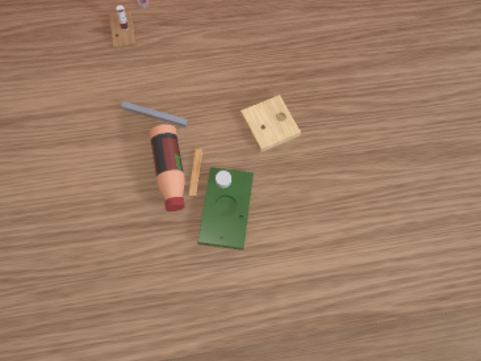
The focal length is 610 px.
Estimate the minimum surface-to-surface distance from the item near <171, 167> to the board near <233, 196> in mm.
29
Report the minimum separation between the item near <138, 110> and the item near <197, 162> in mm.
43
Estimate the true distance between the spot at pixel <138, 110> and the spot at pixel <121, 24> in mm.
169
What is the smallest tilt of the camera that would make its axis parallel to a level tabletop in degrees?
69
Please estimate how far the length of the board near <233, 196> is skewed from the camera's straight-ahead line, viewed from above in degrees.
3
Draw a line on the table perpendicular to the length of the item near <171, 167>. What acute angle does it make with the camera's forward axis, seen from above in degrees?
78
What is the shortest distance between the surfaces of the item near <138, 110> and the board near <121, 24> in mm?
114
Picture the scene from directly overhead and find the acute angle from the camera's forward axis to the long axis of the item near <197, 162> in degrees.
1
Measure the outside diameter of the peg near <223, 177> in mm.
25
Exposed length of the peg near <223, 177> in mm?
13
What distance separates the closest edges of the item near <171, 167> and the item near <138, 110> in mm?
16
